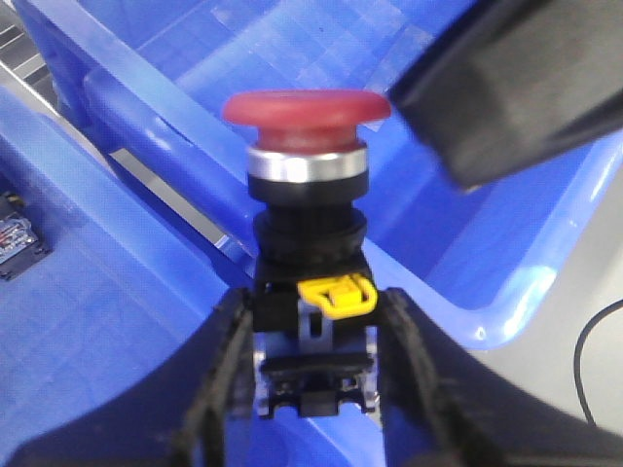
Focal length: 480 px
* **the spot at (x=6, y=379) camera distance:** 28 cm.
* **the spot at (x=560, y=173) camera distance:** 25 cm.
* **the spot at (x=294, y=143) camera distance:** 11 cm.
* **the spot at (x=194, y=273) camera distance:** 18 cm.
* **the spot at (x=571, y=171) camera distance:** 23 cm.
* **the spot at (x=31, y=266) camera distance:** 30 cm.
